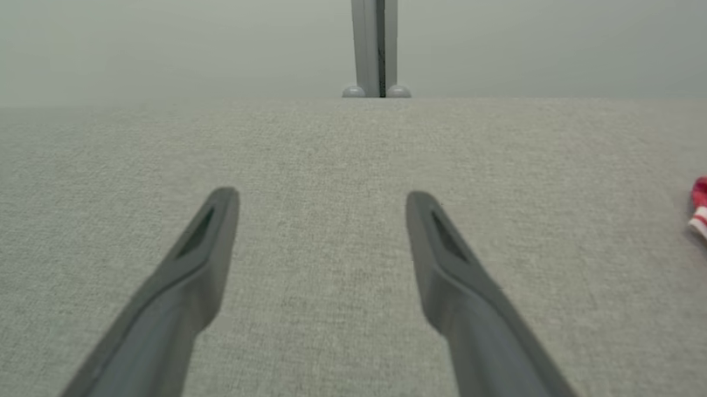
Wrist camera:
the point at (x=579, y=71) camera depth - 23.6in
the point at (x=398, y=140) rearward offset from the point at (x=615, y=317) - 4.9in
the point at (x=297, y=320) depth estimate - 7.4in
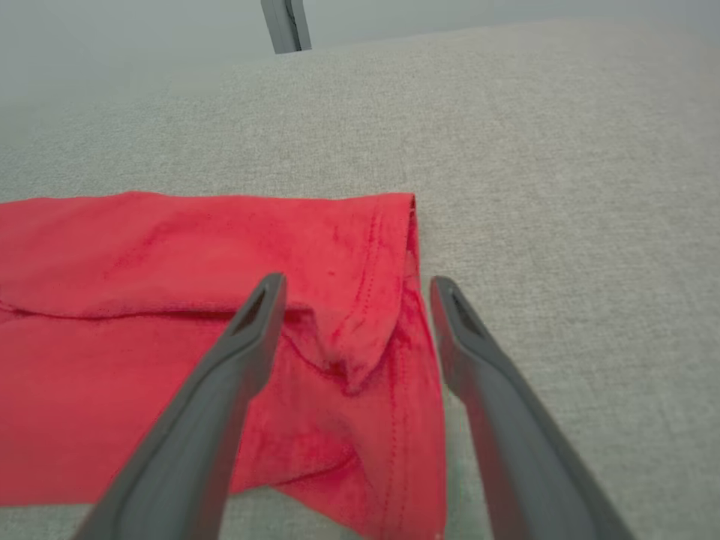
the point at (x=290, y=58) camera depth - 12.8in
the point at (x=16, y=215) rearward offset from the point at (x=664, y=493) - 3.9in
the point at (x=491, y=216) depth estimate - 6.9in
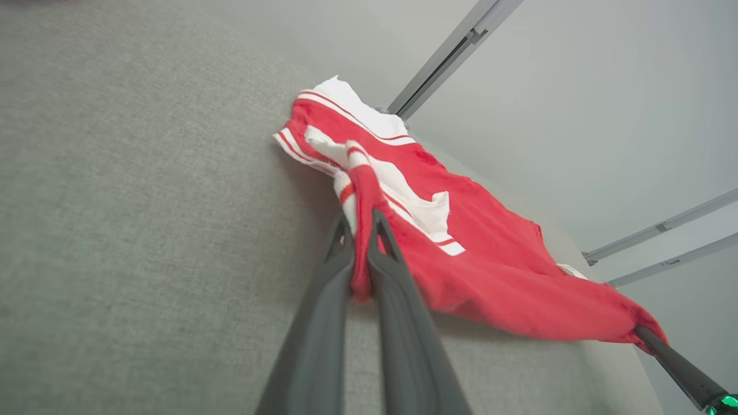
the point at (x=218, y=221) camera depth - 6.5in
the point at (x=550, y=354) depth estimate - 11.4in
